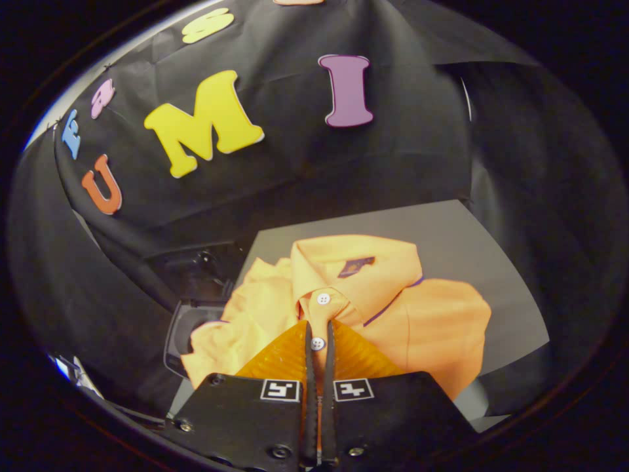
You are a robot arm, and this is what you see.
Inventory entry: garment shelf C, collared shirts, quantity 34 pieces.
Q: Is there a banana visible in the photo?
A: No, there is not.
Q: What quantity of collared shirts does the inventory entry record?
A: The entry records 34 pieces.
Q: Please tell me the depth of the grey desk at pixel [474, 242] as seen from the camera. Give it in metres. Digits only.
A: 0.210
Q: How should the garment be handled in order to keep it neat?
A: Grip the fabric gently and avoid pulling on the buttons or creasing the collar.
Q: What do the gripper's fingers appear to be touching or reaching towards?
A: The front of an orange shirt
